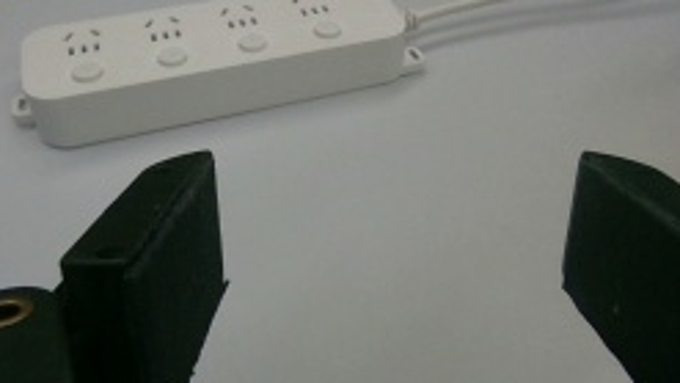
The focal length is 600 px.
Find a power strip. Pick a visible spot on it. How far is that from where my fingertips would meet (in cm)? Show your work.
Where the fingertips would meet: at (405, 231), depth ≈ 11.2 cm
Power strip: at (128, 75), depth ≈ 29.9 cm
Ahead = object depth - fingertip depth = 29.9 - 11.2 = 18.7 cm
Right of the fingertips ≈ -12.3 cm
Down from the fingertips ≈ -7.5 cm
Straight-line distance = √(ahead² + right² + down²) = √(18.7² + (-12.3)² + (-7.5)²) = 23.6 cm
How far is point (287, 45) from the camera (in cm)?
32.0
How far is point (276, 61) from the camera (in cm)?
31.4
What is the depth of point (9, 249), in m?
0.264
